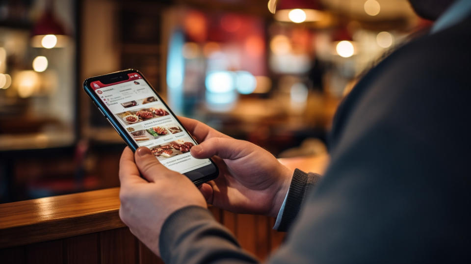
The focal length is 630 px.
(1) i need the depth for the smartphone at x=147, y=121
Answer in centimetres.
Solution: About 65.1 centimetres from the camera.
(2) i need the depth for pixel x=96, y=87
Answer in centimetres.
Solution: About 64.7 centimetres from the camera.
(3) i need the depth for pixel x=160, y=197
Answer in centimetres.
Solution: About 51.1 centimetres from the camera.
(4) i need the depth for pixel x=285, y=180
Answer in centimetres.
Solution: About 65.1 centimetres from the camera.
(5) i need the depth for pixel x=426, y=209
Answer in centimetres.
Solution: About 41.3 centimetres from the camera.
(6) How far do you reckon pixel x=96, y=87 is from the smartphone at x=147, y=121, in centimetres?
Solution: I'd say 6.2 centimetres.
